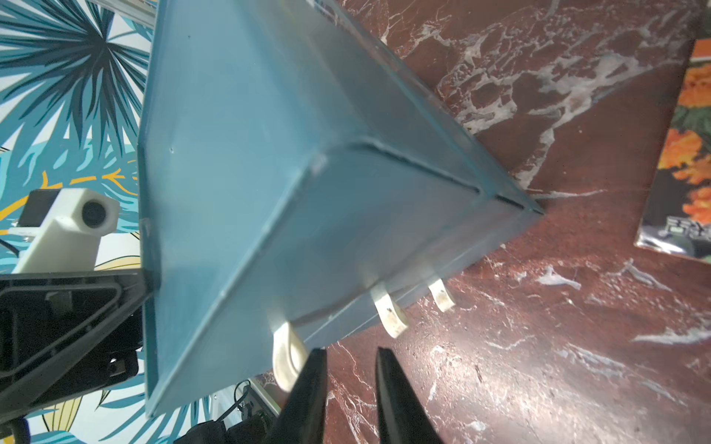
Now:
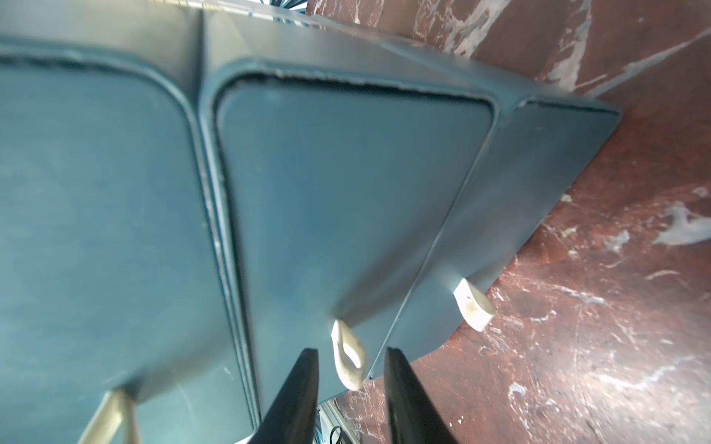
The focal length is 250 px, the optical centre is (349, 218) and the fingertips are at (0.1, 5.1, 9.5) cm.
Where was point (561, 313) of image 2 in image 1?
[480, 307]
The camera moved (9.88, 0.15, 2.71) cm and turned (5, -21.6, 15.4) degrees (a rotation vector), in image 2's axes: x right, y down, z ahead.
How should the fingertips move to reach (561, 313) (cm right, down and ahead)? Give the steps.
In image 1: (480, 307)
Lens distortion: small
With the camera's turn undone = (480, 307) rotated by (-5, 21.6, -15.4) degrees = (684, 302)
Parallax in x = 684 - 561 = 123 px
Pixels from centre = 684 - 349 = 335 px
Depth = (focal length * move right - pixels from centre * move ahead) / parallax = (250 * 9.88 - 335 * 2.71) / 123 = (2470 - 907.85) / 123 = 1562.15 / 123 = 12.7 cm
Right of the camera ≈ 10.8 cm
Down from the camera ≈ 4.5 cm
Offset = (right, down, depth) - fingertips = (10.8, 4.5, 12.7) - (0.1, 5.1, 9.5) = (10.7, -0.6, 3.2) cm
Is that point where the fingertips would close? no
